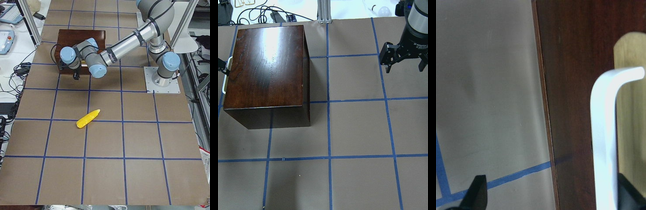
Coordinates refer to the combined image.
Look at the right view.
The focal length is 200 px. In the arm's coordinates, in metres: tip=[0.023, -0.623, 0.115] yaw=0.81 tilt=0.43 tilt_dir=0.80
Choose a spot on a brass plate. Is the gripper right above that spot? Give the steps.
Brass plate: pixel (635, 110)
Going straight down, the gripper lands at: (504, 141)
Gap right in the picture ≈ 0.039 m
Gap up in the picture ≈ 0.056 m
Picture right, in the arm's axes = (cos(yaw), sin(yaw)) = (cos(0.81), sin(0.81)) = (0.689, 0.724)
Picture up, in the arm's axes = (-sin(yaw), cos(yaw)) = (-0.724, 0.689)
Move = gap right · picture right + gap up · picture up = 0.039 · (0.689, 0.724) + 0.056 · (-0.724, 0.689) = (-0.014, 0.067) m
Target = tip + move = (0.023, -0.623) + (-0.014, 0.067) = (0.009, -0.556) m
Length of the move = √((-0.014)² + 0.067²) = 0.068 m
Lined up (within 0.02 m)? 0.068 ≥ 0.02, so no
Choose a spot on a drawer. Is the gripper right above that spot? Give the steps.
Drawer: pixel (574, 110)
Going straight down, the gripper lands at: (504, 141)
Gap right in the picture ≈ 0.054 m
Gap up in the picture ≈ 0.046 m
Picture right, in the arm's axes = (cos(yaw), sin(yaw)) = (cos(0.81), sin(0.81)) = (0.689, 0.724)
Picture up, in the arm's axes = (-sin(yaw), cos(yaw)) = (-0.724, 0.689)
Move = gap right · picture right + gap up · picture up = 0.054 · (0.689, 0.724) + 0.046 · (-0.724, 0.689) = (0.004, 0.071) m
Target = tip + move = (0.023, -0.623) + (0.004, 0.071) = (0.027, -0.552) m
Length of the move = √(0.004² + 0.071²) = 0.071 m
Lined up (within 0.02 m)? 0.071 ≥ 0.02, so no
